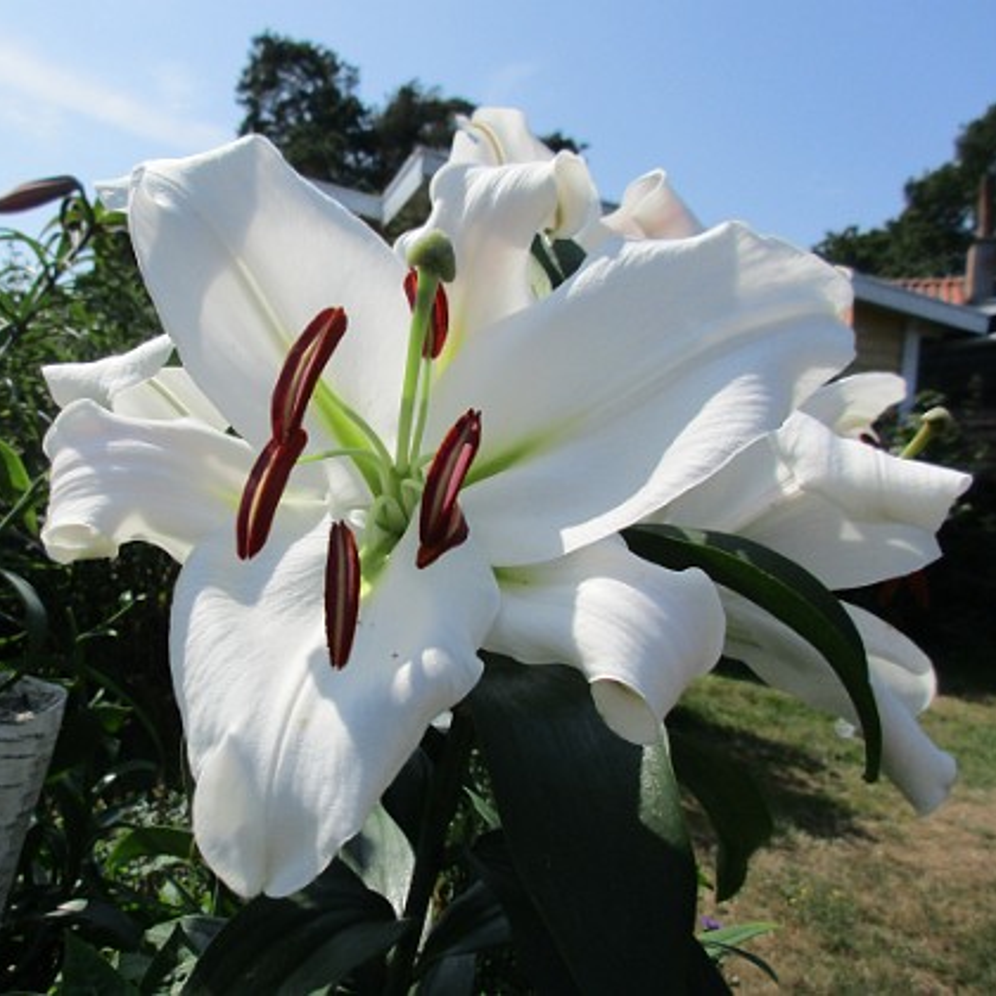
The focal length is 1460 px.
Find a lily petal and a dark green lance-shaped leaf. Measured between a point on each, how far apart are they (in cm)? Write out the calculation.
Lily petal: pixel (636, 382), depth ≈ 35.6 cm
Dark green lance-shaped leaf: pixel (776, 601), depth ≈ 34.2 cm
Difference in the image plane ≈ 6.0 cm
Depth difference = 35.6 − 34.2 = 1.4 cm
Straight-line distance = √(difference in the image plane² + depth difference²) = √(6.0² + 1.4²) = 6.2 cm
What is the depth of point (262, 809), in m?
0.309
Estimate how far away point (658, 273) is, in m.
0.353
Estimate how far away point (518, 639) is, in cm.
33.6
